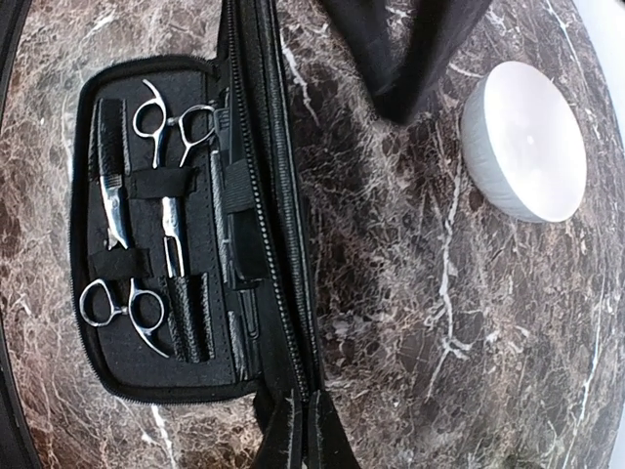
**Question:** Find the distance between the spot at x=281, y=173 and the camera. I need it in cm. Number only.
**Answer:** 9.7

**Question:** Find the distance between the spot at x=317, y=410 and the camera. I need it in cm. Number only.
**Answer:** 7.8

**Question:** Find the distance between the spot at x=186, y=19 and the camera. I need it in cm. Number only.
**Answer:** 20.5

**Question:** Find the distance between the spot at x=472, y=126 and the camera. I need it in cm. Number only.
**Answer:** 19.1

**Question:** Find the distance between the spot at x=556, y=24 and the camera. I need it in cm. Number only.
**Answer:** 29.9

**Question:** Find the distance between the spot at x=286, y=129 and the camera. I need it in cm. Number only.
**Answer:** 9.6

